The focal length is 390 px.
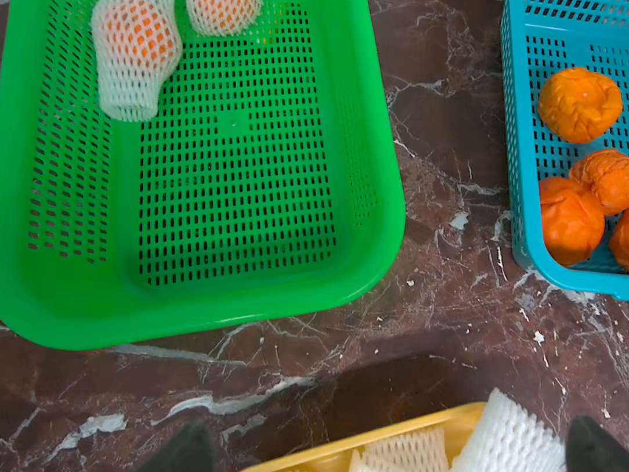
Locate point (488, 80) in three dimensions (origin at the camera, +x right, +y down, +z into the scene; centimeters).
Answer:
(19.7, -16.5, 40.7)

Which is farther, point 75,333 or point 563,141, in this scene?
point 563,141

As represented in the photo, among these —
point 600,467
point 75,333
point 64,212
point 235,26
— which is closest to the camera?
point 600,467

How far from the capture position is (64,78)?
344 millimetres

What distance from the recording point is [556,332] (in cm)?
33.0

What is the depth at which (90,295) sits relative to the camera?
1.055ft

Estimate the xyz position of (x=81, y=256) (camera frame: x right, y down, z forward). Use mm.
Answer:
(-169, 14, 332)

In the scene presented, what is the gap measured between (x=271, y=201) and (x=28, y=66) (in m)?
0.19

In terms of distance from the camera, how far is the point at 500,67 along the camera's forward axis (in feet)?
1.35

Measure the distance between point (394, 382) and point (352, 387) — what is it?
3.6cm

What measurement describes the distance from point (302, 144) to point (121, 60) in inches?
6.39

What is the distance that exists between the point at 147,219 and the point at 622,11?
0.55m

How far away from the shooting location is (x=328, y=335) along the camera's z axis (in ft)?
1.13

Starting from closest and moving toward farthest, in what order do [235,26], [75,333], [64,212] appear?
[75,333]
[64,212]
[235,26]

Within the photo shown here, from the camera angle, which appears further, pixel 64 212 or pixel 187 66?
pixel 187 66

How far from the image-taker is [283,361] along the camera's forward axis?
0.34m

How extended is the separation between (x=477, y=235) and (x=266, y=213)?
203 mm

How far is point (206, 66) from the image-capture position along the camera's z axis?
0.42 m

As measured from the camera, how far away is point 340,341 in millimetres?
342

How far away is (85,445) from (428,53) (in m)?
0.46

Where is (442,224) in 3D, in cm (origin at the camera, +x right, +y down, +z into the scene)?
(12.6, -1.0, 36.5)

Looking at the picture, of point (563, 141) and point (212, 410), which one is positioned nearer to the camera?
point (212, 410)

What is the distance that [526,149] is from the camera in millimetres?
268
